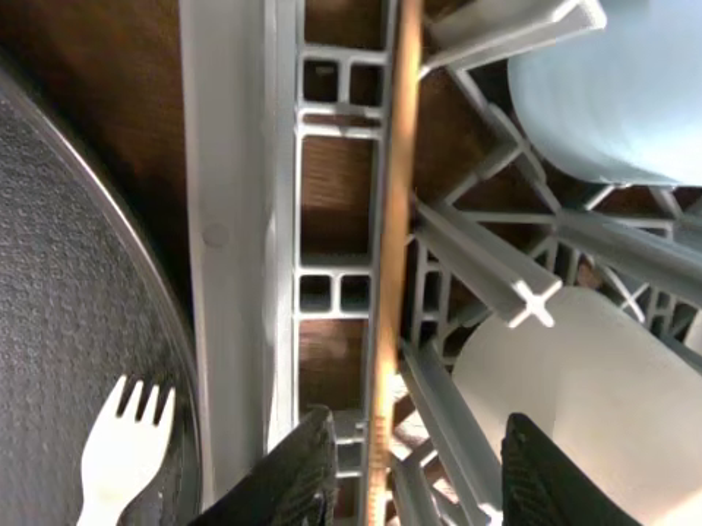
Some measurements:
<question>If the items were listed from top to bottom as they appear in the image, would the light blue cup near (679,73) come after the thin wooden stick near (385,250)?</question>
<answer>No</answer>
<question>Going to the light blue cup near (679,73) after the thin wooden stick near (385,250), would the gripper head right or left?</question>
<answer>Right</answer>
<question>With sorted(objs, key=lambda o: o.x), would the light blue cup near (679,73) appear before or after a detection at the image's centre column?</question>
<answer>After</answer>
